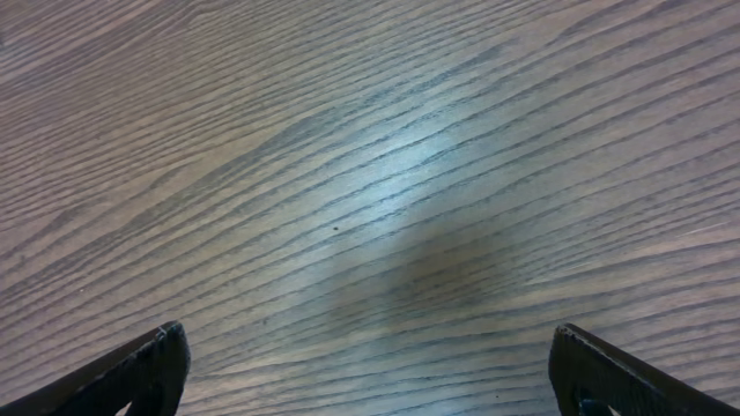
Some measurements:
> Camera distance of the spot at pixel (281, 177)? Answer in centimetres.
20.8 cm
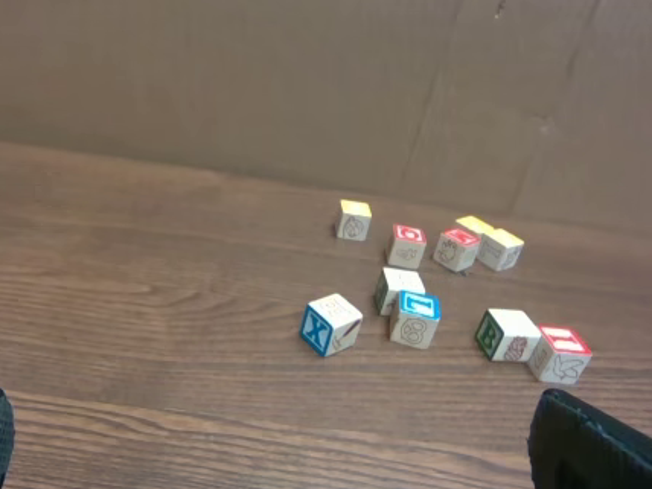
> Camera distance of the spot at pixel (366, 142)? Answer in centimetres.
61.4 cm
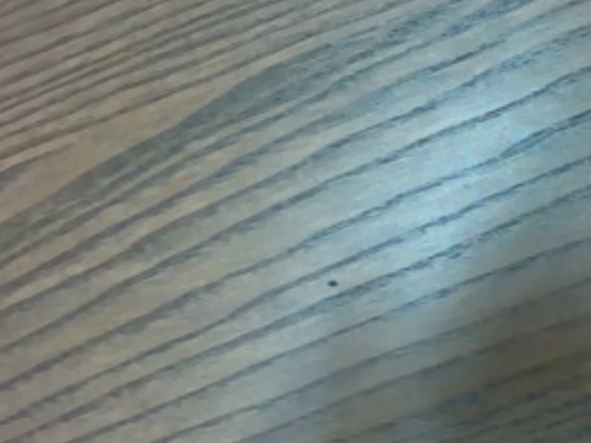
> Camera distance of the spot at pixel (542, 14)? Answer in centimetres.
19.0 cm
